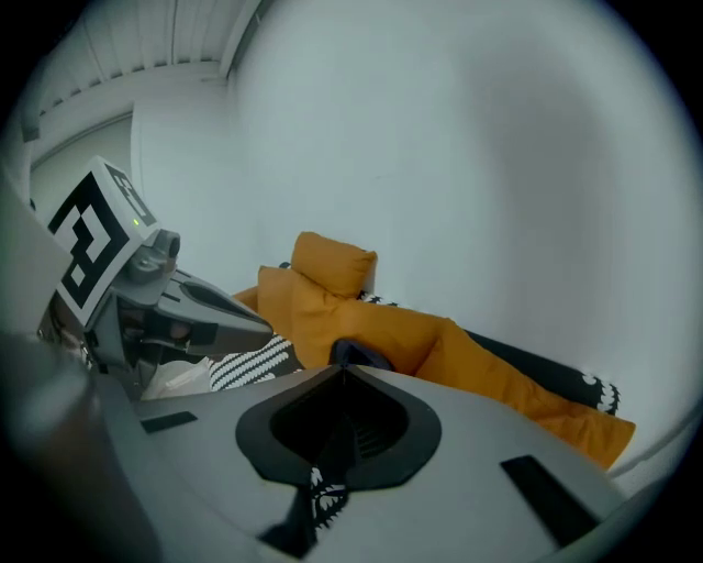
Comparing the surface at (263, 196) and the surface at (486, 260), the more distant object is the surface at (263, 196).
In this image, the depth of the surface at (462, 158) is roughly 0.266 m.
The direct distance between the surface at (260, 189) and the surface at (403, 154) works out to 1.047 m.
The distance from the camera to the surface at (403, 154) is 0.351 m.
The estimated depth of the surface at (260, 189) from the camera is 0.987 m.
The surface at (423, 221) is at a depth of 0.385 m.
